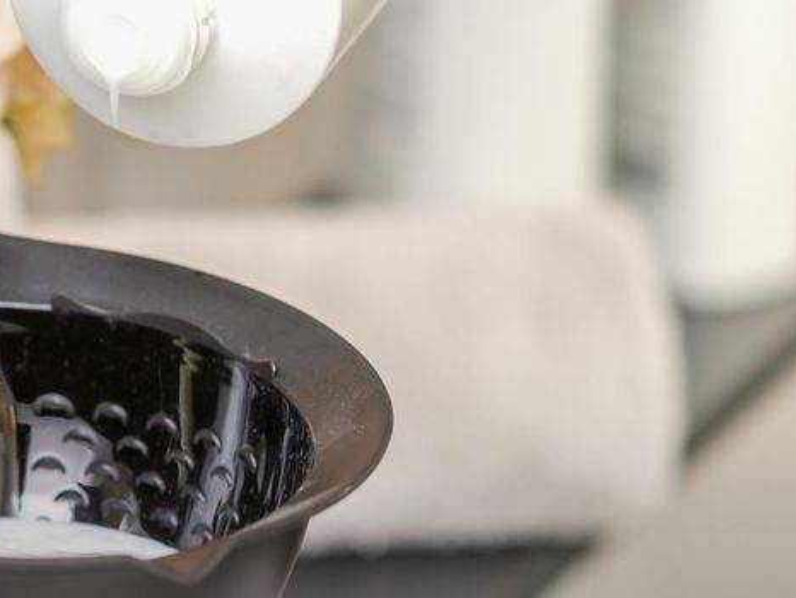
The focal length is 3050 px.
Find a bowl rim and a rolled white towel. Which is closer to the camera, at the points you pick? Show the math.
Bowl rim: at (11, 281), depth ≈ 64.8 cm
Rolled white towel: at (467, 354), depth ≈ 108.6 cm
Comparison: 64.8 < 108.6
Closer: bowl rim
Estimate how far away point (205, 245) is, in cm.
110.8
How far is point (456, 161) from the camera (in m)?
1.37
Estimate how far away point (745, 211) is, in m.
1.45
